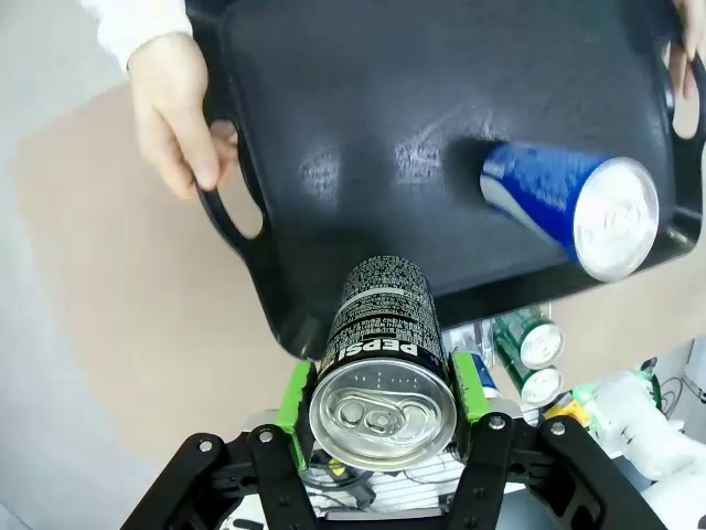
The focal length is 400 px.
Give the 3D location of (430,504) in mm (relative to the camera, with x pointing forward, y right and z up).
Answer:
(871, 174, -541)

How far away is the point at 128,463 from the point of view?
4.097 ft

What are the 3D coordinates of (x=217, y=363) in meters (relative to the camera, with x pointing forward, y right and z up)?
(0.552, -0.209, -0.117)

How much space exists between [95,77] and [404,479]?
37.67 inches

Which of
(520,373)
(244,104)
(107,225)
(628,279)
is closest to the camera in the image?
(244,104)

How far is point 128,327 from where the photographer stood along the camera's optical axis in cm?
52.9

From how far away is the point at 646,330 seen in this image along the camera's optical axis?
55.2 centimetres

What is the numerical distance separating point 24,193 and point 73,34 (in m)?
0.252

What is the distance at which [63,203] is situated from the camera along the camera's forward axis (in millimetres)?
458

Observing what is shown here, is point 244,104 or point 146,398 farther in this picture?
point 146,398

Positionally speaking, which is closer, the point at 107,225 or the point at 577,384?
the point at 107,225

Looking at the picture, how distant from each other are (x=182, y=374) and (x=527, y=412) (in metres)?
0.684

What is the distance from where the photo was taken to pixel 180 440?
0.608m

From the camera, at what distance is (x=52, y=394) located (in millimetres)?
1037

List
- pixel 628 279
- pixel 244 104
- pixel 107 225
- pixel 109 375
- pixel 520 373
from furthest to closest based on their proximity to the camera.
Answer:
pixel 109 375
pixel 628 279
pixel 107 225
pixel 520 373
pixel 244 104

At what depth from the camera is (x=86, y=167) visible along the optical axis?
443mm

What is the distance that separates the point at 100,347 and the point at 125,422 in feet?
0.505

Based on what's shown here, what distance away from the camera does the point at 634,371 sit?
0.738 m

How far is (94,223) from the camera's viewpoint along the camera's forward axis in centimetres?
47.2

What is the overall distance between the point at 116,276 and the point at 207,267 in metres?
0.150

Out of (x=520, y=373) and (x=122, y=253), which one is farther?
(x=122, y=253)

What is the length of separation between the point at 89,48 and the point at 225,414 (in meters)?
0.587

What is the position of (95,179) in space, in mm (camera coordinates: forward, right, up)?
(450, -363, 144)
